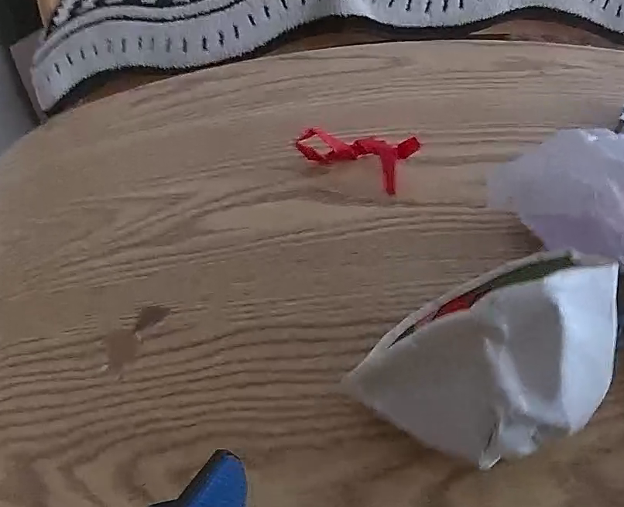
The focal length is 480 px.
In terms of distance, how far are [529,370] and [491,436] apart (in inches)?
0.97

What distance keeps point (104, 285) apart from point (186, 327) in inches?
2.66

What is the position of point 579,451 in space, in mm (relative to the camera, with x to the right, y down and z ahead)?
(93, 70, 140)

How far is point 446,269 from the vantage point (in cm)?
20.8

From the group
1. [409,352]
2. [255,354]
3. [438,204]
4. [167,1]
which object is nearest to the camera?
[409,352]

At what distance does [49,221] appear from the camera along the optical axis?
1.007 ft

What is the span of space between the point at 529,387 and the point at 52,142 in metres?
0.450

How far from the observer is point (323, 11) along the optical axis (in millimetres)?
785

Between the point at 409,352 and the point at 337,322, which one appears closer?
the point at 409,352

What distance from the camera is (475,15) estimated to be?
2.562 ft

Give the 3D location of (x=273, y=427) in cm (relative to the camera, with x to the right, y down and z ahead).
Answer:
(-1.7, 6.5, 17.3)

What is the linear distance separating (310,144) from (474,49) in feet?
0.609

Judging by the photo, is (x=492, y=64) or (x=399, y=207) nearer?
(x=399, y=207)

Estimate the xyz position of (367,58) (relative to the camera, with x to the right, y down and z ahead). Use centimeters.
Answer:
(3.8, -16.3, 37.4)

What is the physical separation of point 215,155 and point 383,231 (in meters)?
0.138

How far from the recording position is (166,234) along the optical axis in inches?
10.36

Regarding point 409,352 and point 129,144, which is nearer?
point 409,352

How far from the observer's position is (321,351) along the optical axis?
192 millimetres

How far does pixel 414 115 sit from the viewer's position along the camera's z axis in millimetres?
302

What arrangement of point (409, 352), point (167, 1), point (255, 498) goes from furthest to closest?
point (167, 1), point (255, 498), point (409, 352)

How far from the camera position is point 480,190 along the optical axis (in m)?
0.241

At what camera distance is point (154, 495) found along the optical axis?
0.162 m

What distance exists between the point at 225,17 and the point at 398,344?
819mm
